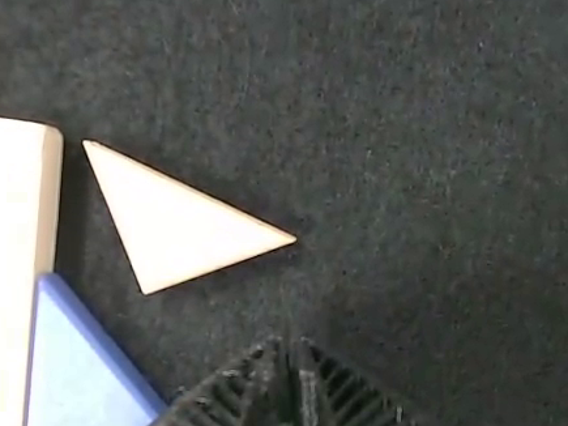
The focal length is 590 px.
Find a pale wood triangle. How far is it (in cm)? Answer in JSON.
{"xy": [179, 221], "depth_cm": 13.0}
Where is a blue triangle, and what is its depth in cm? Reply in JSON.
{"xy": [78, 392], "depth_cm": 13.2}
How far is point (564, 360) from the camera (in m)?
0.137
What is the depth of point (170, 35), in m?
0.133
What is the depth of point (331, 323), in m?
0.137
